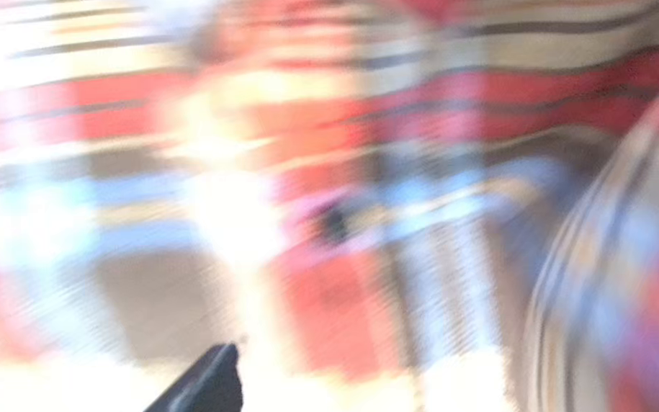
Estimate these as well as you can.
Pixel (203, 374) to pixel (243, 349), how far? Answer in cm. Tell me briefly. About 8.7 cm.
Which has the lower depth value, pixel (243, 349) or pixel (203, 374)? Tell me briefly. It's pixel (203, 374).
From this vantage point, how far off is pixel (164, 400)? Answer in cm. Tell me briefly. 9.3 cm or so.
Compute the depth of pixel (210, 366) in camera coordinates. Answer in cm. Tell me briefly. Maybe 10.1 cm.
